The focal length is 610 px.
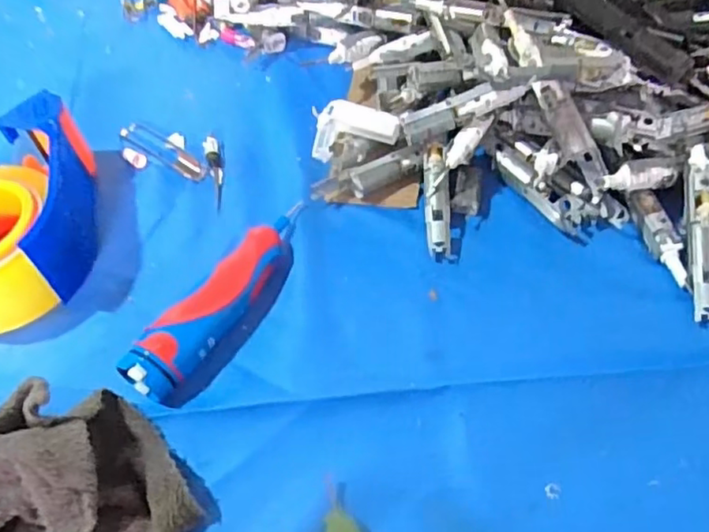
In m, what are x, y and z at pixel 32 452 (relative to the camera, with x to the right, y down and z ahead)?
(-0.145, 0.084, 0.277)

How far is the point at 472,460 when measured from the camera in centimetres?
32.4

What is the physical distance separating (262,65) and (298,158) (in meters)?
0.13

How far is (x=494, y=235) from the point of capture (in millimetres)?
419

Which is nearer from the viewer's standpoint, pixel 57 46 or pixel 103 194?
pixel 103 194

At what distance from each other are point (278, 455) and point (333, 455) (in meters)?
0.03

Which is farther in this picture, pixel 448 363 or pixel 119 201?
pixel 119 201

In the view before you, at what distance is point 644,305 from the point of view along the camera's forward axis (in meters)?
0.38

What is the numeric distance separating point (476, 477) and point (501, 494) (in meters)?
0.01

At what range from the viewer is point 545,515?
1.011 feet

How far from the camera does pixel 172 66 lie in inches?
21.69

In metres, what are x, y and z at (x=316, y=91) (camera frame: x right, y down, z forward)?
(-0.031, -0.145, 0.513)

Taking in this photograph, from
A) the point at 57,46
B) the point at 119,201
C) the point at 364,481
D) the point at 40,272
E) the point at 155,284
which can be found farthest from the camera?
the point at 57,46

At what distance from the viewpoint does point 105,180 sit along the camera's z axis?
18.12 inches

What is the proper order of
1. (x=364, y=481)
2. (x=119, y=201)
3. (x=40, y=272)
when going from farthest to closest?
(x=119, y=201) > (x=40, y=272) > (x=364, y=481)

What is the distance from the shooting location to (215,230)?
0.43 m

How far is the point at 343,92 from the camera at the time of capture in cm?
51.4

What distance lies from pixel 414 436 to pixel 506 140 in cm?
23.4

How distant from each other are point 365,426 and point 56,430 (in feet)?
0.50

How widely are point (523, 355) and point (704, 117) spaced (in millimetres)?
221

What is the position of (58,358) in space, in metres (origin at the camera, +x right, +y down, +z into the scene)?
(-0.178, 0.056, 0.369)

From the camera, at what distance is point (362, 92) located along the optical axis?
1.689ft

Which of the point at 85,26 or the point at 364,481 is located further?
the point at 85,26
